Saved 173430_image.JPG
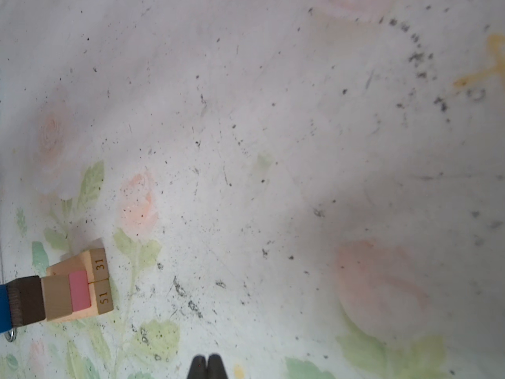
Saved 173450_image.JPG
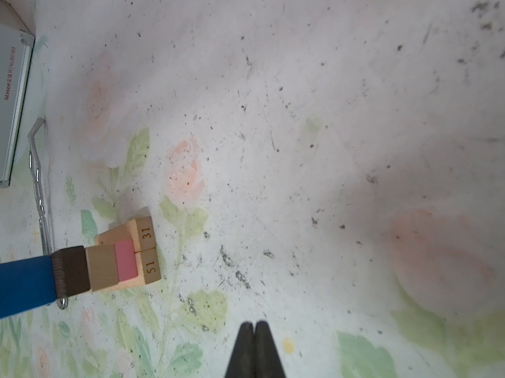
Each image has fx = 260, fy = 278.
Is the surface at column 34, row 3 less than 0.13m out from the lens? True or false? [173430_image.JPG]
False
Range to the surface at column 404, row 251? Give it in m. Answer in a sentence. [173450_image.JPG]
It's roughly 0.114m from the lens.
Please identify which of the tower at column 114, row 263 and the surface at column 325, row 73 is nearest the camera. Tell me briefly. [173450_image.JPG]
the surface at column 325, row 73
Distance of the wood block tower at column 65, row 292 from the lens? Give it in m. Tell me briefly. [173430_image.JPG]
Estimated at 0.170m.
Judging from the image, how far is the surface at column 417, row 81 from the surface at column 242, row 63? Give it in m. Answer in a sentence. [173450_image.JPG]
It's about 0.097m.
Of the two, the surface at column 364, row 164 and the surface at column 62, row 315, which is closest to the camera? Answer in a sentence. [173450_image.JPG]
That would be the surface at column 364, row 164.
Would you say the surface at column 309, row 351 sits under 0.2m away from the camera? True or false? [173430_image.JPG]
True
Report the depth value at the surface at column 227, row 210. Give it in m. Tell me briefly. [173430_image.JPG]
Around 0.159m.
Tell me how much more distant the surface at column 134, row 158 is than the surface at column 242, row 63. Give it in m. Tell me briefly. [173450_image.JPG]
by 0.071m
